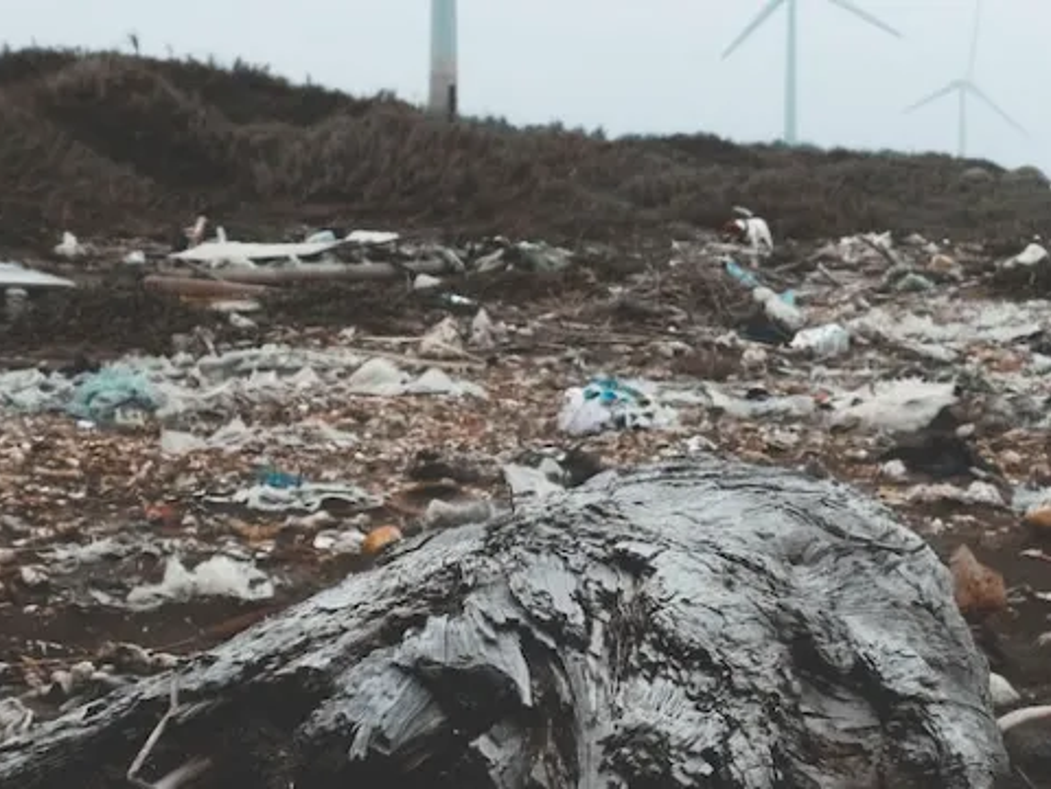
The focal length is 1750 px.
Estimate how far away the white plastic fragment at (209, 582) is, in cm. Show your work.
Opposite edges: (123, 598), (275, 586)
Real size: about 31.1 cm
Size in the image = sqrt((275 - 123)^2 + (598 - 586)^2) = 152 px
Distance = focal length * real size / size in the image = 1750 * 31.1 / 152 = 358.1 cm
